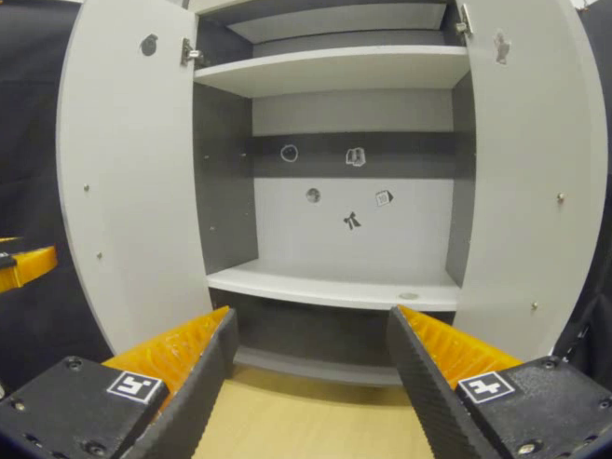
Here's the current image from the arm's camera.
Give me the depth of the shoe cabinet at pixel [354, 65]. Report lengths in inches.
17
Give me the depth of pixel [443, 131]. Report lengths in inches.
24
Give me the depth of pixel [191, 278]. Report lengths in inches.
22
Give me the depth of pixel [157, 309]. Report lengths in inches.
19
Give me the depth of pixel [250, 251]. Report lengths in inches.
30
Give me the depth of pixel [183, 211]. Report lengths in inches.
20
